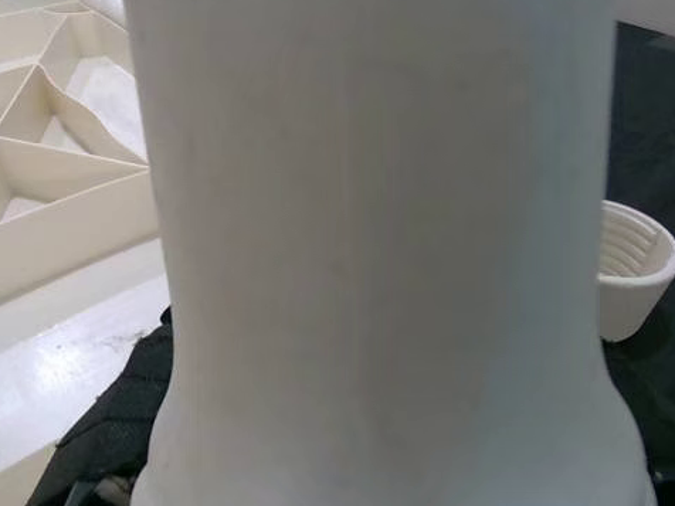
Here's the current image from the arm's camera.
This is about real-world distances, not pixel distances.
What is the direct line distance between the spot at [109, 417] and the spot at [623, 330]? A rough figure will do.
about 20 centimetres

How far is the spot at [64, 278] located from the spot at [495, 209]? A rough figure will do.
about 23 centimetres

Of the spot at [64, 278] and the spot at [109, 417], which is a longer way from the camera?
the spot at [64, 278]

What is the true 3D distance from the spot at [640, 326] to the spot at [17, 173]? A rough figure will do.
about 28 centimetres

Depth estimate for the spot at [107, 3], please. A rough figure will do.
about 39 centimetres

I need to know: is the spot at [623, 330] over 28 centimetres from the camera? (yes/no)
no

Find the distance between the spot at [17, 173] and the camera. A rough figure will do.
about 27 centimetres

